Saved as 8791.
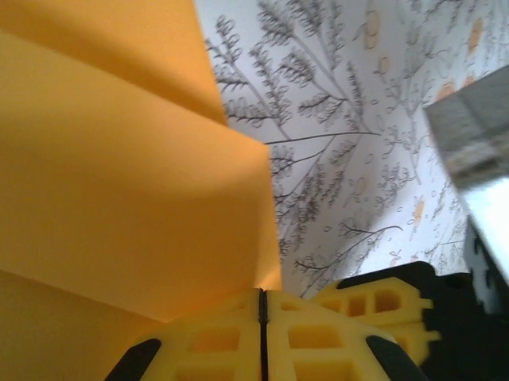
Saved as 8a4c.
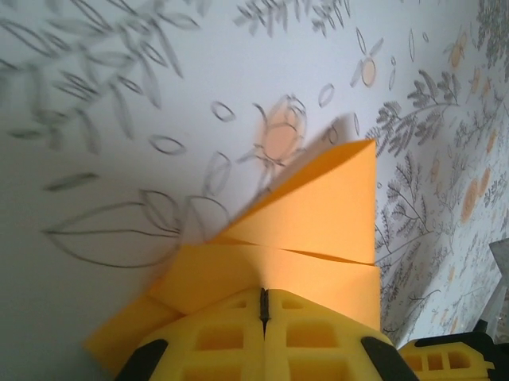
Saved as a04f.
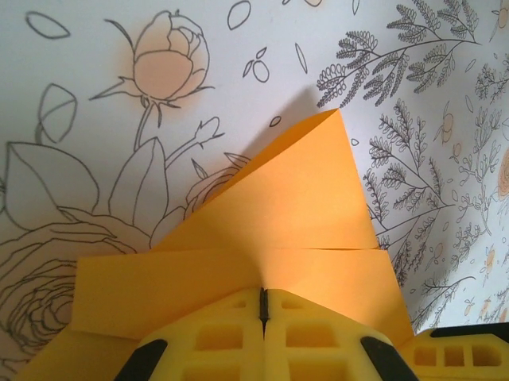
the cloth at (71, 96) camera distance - 2.2 inches
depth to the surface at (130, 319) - 2.8 inches
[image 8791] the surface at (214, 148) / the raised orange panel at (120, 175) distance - 0.9 inches
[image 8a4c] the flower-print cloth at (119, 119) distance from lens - 2.2 inches
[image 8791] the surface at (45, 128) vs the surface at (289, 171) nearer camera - the surface at (45, 128)
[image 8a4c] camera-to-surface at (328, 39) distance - 3.6 inches
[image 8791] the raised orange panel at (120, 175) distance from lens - 2.6 inches
